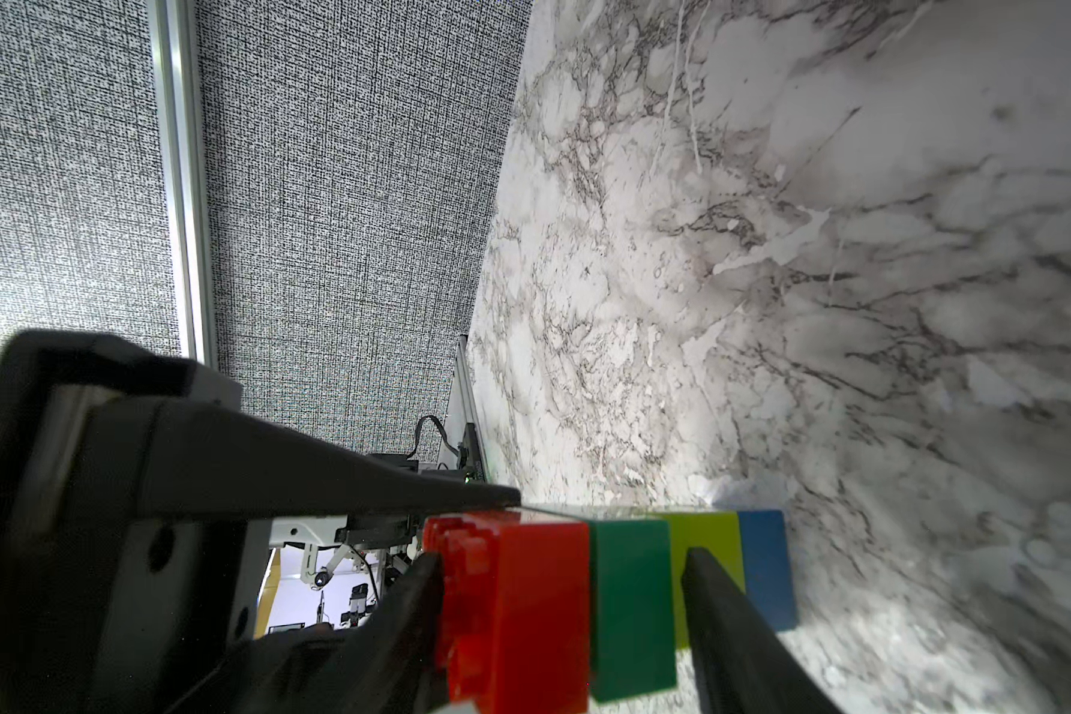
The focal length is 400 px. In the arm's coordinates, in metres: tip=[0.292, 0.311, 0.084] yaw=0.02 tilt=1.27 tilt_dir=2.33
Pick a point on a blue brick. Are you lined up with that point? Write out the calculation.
Blue brick: pixel (764, 561)
Where the gripper would land if lowered straight down: (742, 563)
Gap right in the picture ≈ 0.001 m
Gap up in the picture ≈ 0.000 m
Picture right, in the arm's axes = (cos(yaw), sin(yaw)) = (cos(0.02), sin(0.02)) = (1.000, 0.020)
Picture up, in the arm's axes = (-sin(yaw), cos(yaw)) = (-0.020, 1.000)
Move = gap right × picture right + gap up × picture up = 0.001 × (1.000, 0.020) + 0.000 × (-0.020, 1.000) = (0.001, 0.000) m
New position = tip + move = (0.292, 0.311) + (0.001, 0.000) = (0.293, 0.311) m
Distance to move = √(0.001² + 0.000²) = 0.001 m
Lined up (within 0.02 m)? 0.001 < 0.02, so yes
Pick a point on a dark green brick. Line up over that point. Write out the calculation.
Dark green brick: pixel (629, 599)
Where the gripper would land if lowered straight down: (742, 563)
Gap right in the picture ≈ 0.015 m, after correcting for the viewing angle (in raw pixels, the point is left of the landing spot)
Gap up in the picture ≈ -0.001 m
Picture right, in the arm's axes = (cos(yaw), sin(yaw)) = (cos(0.02), sin(0.02)) = (1.000, 0.020)
Picture up, in the arm's axes = (-sin(yaw), cos(yaw)) = (-0.020, 1.000)
Move = gap right × picture right + gap up × picture up = 0.015 × (1.000, 0.020) + (-0.001) × (-0.020, 1.000) = (0.015, -0.001) m
New position = tip + move = (0.292, 0.311) + (0.015, -0.001) = (0.307, 0.310) m
Distance to move = √(0.015² + (-0.001)²) = 0.015 m
Lined up before the move (within 0.02 m)? 0.015 < 0.02, so yes
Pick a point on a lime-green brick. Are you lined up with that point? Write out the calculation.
Lime-green brick: pixel (710, 530)
Where the gripper would land if lowered straight down: (742, 563)
Gap right in the picture ≈ 0.001 m
Gap up in the picture ≈ 0.009 m
Picture right, in the arm's axes = (cos(yaw), sin(yaw)) = (cos(0.02), sin(0.02)) = (1.000, 0.020)
Picture up, in the arm's axes = (-sin(yaw), cos(yaw)) = (-0.020, 1.000)
Move = gap right × picture right + gap up × picture up = 0.001 × (1.000, 0.020) + 0.009 × (-0.020, 1.000) = (0.001, 0.009) m
New position = tip + move = (0.292, 0.311) + (0.001, 0.009) = (0.293, 0.320) m
Distance to move = √(0.001² + 0.009²) = 0.009 m
Lined up (within 0.02 m)? 0.009 < 0.02, so yes
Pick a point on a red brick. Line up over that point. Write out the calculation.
Red brick: pixel (536, 599)
Where the gripper would land if lowered straight down: (742, 563)
Gap right in the picture ≈ 0.014 m, after correcting for the viewing angle (in raw pixels, the point is left of the landing spot)
Gap up in the picture ≈ 0.000 m
Picture right, in the arm's axes = (cos(yaw), sin(yaw)) = (cos(0.02), sin(0.02)) = (1.000, 0.020)
Picture up, in the arm's axes = (-sin(yaw), cos(yaw)) = (-0.020, 1.000)
Move = gap right × picture right + gap up × picture up = 0.014 × (1.000, 0.020) + 0.000 × (-0.020, 1.000) = (0.014, 0.000) m
New position = tip + move = (0.292, 0.311) + (0.014, 0.000) = (0.306, 0.311) m
Distance to move = √(0.014² + 0.000²) = 0.014 m
Lined up before the move (within 0.02 m)? 0.014 < 0.02, so yes
